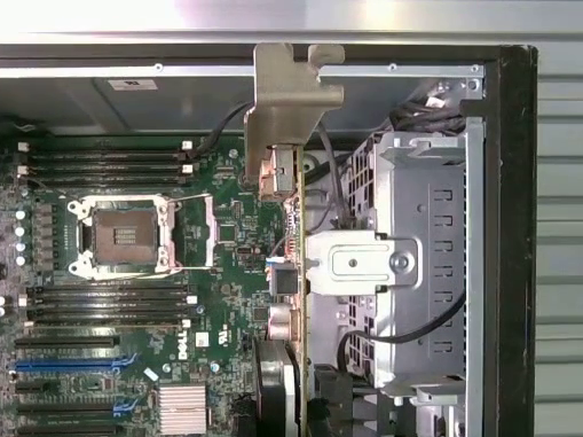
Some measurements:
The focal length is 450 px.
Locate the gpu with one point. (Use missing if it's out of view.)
275,400
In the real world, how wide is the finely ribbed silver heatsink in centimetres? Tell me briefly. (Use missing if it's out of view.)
About 4.3 cm across.
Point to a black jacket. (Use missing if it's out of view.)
missing
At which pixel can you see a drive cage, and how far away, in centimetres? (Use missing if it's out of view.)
423,264, 33.8 cm
